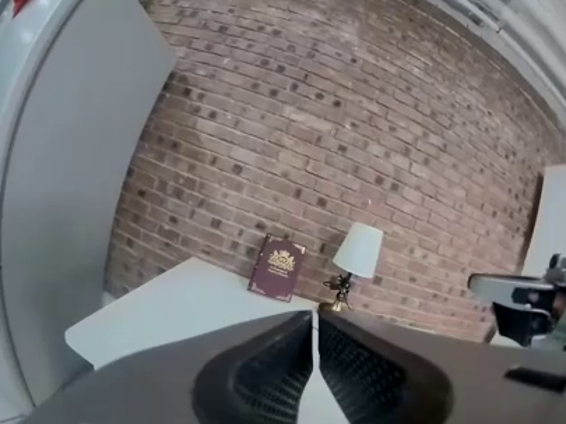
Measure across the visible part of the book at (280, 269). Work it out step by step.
Real size ≈ 15.9 cm
Edge pixels: (257, 261), (298, 275)
Apparent size = √((298 - 257)² + (275 - 261)²) = 43 px
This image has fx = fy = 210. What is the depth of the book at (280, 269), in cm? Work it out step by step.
Distance = focal length × real size / apparent size = 210 × 15.9 / 43 = 77.7 cm
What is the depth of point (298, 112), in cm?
82.1
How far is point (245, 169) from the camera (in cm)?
80.8
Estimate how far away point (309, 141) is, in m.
0.83
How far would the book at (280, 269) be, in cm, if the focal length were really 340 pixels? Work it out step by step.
Distance = focal length × real size / apparent size = 340 × 15.9 / 43 = 125.7 cm
